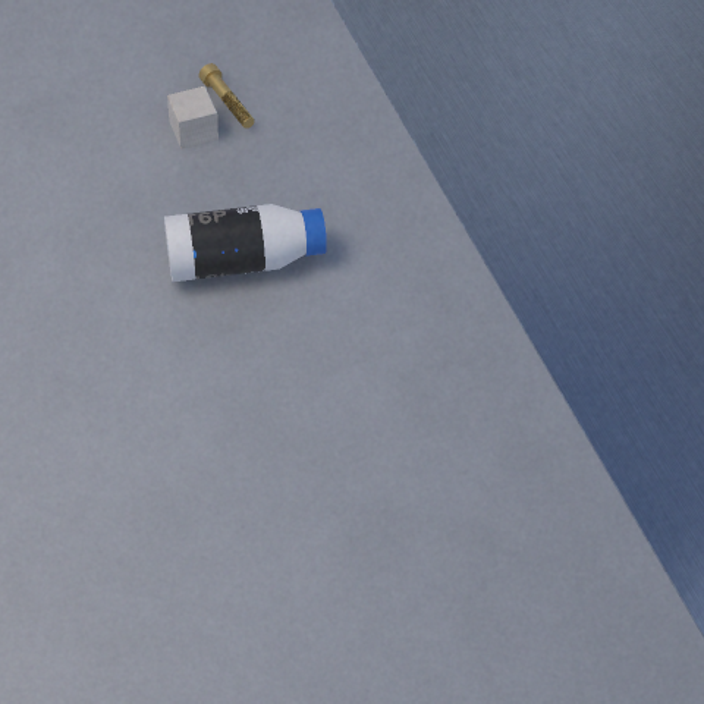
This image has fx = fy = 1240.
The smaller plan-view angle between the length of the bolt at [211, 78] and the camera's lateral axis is 57°.
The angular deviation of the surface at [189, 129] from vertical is 0°.
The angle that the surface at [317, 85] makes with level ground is 0°.
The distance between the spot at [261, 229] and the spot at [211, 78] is 17.2 cm.
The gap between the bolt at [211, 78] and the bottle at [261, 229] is 9.3 cm.
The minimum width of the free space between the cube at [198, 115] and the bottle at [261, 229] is 8.4 cm.
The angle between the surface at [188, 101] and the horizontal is 0°.
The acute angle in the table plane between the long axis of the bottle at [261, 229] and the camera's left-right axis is 11°.
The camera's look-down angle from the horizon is 56°.
